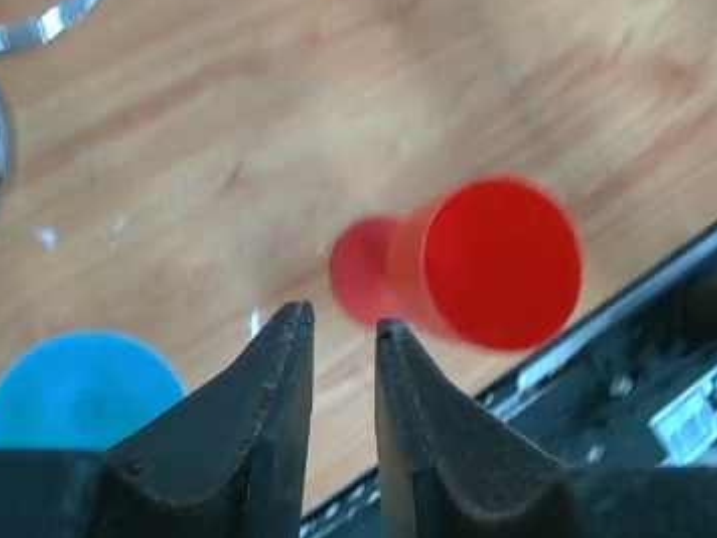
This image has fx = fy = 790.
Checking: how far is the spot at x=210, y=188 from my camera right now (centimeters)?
It's roughly 48.8 cm from the lens.

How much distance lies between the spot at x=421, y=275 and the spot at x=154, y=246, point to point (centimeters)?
My estimate is 19.9 cm.

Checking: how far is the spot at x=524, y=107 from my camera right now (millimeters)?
About 562 mm.

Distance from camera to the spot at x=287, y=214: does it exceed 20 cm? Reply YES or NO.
YES

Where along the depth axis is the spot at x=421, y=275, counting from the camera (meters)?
Roughly 0.349 m from the viewpoint.

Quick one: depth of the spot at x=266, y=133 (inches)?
Its depth is about 19.7 in.

